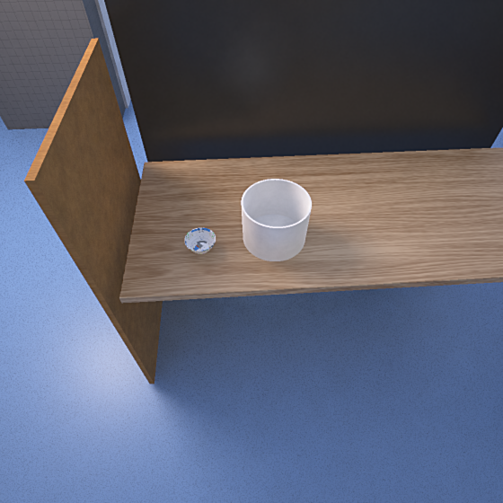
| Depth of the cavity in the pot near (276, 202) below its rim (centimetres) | 15 cm |
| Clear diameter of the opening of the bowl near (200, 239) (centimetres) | 9 cm |
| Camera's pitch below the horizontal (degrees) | 51° |
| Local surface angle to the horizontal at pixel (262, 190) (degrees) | 89° |
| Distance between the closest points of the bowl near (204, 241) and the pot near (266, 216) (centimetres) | 9 cm |
